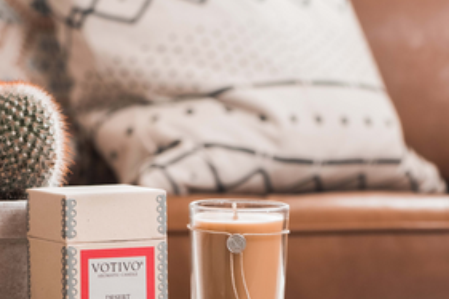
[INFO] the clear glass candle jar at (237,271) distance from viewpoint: 1.00 m
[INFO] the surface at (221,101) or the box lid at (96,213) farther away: The surface at (221,101)
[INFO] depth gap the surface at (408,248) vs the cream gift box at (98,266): 0.55 m
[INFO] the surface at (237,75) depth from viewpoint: 1.73 m
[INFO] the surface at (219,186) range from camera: 1.69 m
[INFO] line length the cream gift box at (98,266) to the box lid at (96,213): 0.04 m
